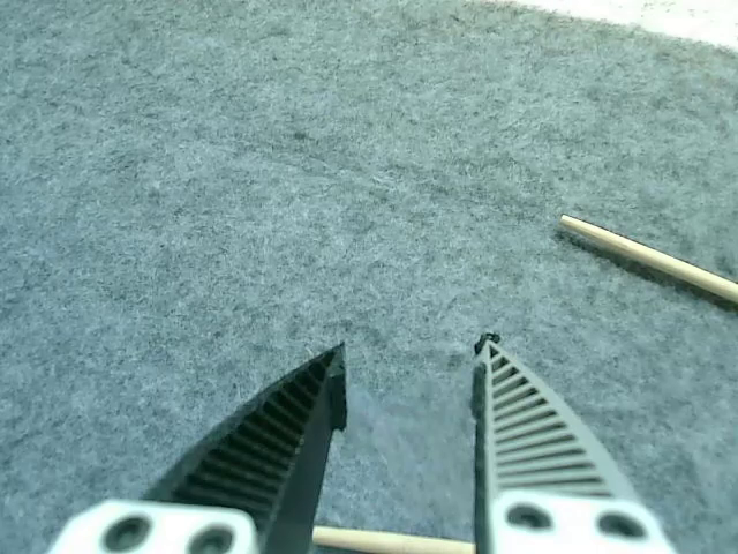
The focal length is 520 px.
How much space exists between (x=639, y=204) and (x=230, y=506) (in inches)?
6.76

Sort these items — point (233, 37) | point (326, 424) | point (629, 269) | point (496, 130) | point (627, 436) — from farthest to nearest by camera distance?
point (233, 37) → point (496, 130) → point (629, 269) → point (627, 436) → point (326, 424)

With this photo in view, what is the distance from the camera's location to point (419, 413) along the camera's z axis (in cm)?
16.4

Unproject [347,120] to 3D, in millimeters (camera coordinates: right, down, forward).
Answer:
(-9, -65, 218)

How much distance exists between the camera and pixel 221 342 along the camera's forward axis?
0.18 metres

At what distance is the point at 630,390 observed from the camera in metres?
0.16

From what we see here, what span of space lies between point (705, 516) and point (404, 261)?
0.12 m

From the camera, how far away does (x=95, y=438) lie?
0.563ft

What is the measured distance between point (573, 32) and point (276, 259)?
16.2cm

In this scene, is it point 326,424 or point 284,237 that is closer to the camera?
point 326,424

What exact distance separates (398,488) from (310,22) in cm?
20.6

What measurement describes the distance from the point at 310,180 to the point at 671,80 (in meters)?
0.15

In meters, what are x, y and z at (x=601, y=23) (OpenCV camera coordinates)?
(0.102, -0.110, 0.228)

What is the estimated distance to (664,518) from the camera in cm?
14.6

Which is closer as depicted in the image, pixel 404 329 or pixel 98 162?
pixel 404 329

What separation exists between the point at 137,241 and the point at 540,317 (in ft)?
0.50

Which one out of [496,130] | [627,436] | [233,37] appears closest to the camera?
[627,436]

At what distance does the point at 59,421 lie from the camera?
175 millimetres

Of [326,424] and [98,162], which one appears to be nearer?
[326,424]

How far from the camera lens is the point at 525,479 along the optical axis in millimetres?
79

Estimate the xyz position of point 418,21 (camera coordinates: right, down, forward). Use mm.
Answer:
(23, -116, 239)

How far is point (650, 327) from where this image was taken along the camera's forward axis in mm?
169

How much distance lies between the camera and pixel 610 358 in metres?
0.17
